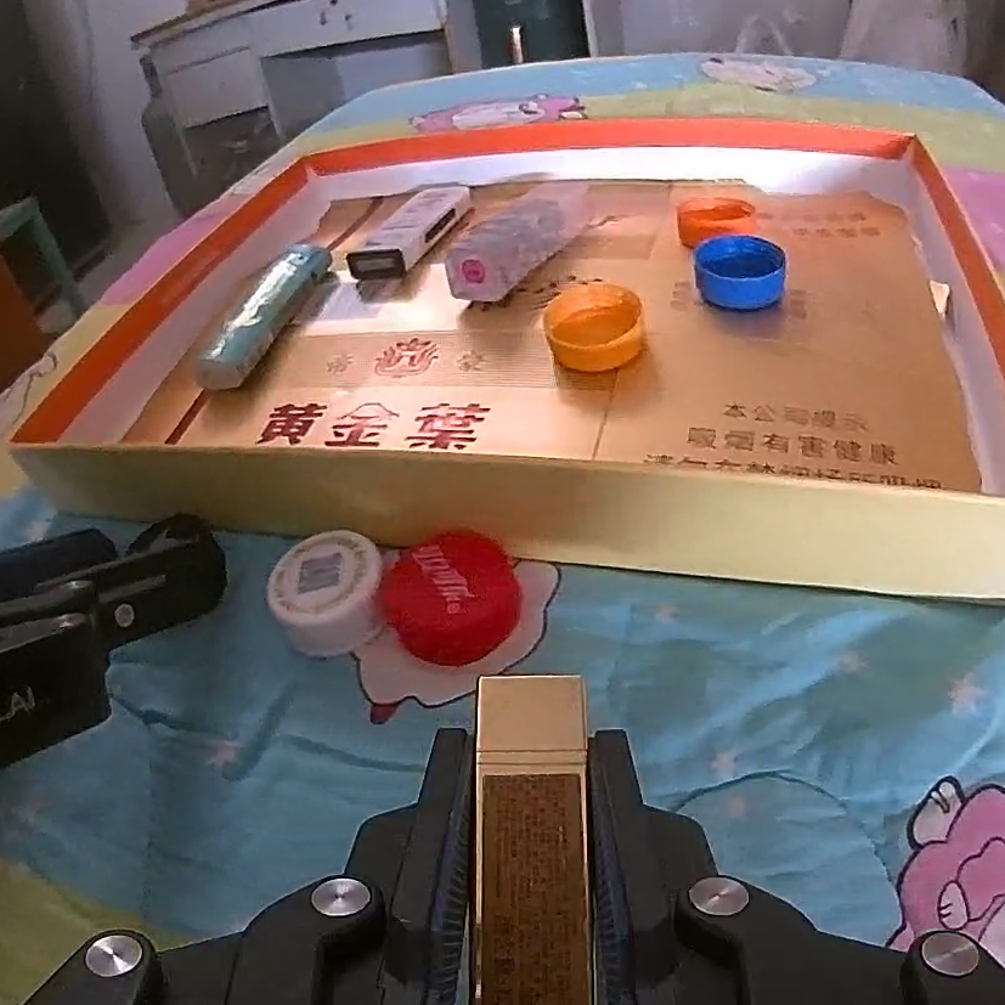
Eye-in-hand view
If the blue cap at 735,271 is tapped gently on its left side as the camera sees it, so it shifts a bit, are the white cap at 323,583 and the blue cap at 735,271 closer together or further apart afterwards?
further apart
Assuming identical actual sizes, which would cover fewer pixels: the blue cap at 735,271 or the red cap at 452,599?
the blue cap
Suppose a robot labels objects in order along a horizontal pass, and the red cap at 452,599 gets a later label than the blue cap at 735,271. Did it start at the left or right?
right
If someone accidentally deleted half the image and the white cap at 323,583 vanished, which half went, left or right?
left
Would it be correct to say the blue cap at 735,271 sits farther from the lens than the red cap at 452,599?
yes
